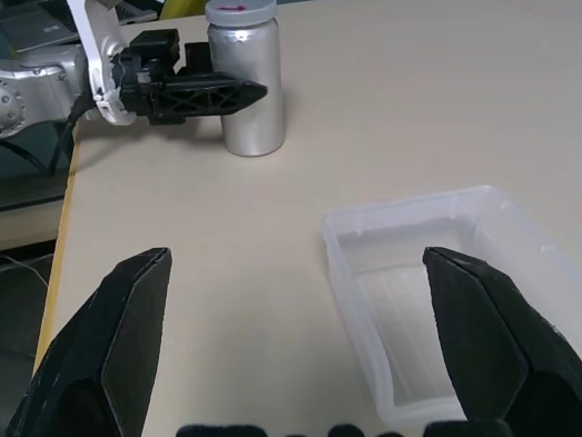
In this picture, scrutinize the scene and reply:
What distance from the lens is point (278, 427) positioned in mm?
191

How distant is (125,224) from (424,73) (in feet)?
1.18

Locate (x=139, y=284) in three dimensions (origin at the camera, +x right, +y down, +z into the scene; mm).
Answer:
(-34, 15, 95)

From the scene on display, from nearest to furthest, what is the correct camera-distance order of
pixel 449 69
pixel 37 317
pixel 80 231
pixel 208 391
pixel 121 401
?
1. pixel 121 401
2. pixel 208 391
3. pixel 80 231
4. pixel 449 69
5. pixel 37 317

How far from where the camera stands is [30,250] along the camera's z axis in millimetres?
1465

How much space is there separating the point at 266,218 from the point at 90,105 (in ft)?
0.56

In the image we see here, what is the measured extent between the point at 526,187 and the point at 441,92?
16.4cm

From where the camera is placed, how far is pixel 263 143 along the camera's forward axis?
36.5 centimetres

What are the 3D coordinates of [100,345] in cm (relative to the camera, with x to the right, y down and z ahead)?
(-3.5, 2.3, 7.7)

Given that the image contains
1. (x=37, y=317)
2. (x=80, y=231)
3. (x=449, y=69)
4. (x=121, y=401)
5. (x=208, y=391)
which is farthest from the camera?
(x=37, y=317)

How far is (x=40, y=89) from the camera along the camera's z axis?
32.7 cm

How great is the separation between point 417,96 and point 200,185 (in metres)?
0.24

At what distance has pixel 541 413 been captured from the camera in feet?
0.25

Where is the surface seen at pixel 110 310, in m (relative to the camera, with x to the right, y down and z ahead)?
(-0.037, 0.019, 0.086)

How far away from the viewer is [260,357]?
220 mm

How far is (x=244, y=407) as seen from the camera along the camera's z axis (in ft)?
0.65

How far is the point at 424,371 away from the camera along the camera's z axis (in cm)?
20.9

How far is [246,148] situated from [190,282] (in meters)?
0.15

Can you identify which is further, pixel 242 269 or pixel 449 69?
pixel 449 69

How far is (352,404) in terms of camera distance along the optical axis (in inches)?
7.88

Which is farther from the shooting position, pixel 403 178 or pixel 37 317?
pixel 37 317

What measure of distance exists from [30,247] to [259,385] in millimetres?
1539
